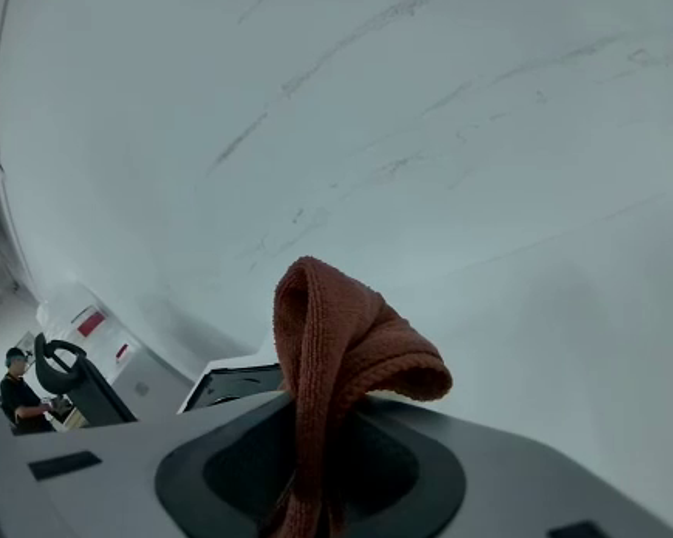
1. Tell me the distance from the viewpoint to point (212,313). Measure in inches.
about 21.3 inches
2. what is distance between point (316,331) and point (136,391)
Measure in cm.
about 129.8 centimetres
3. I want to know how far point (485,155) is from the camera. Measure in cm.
about 22.6 centimetres
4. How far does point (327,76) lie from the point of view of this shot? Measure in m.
about 0.213 metres
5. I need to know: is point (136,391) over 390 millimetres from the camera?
yes
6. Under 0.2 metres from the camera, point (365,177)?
no
